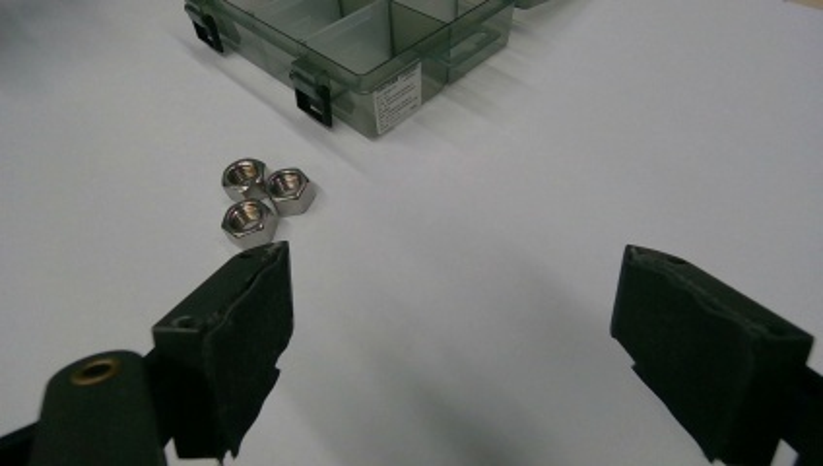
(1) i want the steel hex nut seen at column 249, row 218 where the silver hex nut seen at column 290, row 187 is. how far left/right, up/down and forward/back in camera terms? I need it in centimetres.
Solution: Right: 1.7 cm; up: 1.6 cm; forward: 1.1 cm
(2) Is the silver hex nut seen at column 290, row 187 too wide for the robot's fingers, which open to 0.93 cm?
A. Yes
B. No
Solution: A
